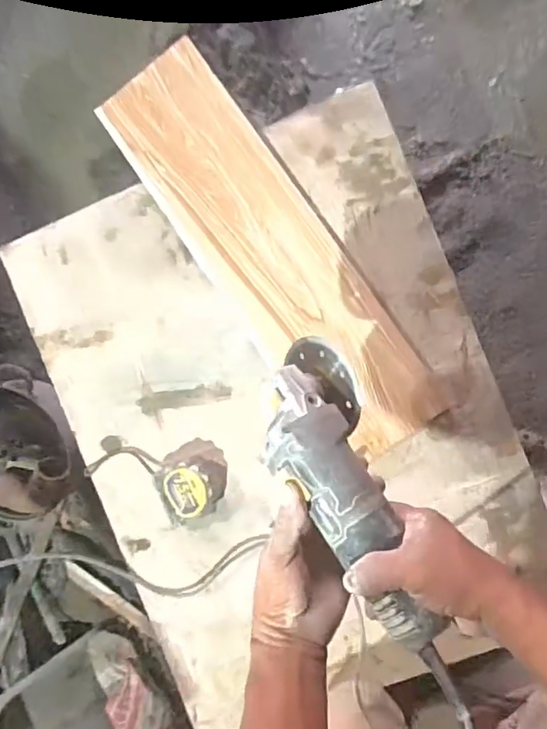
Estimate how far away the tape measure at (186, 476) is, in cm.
74.2
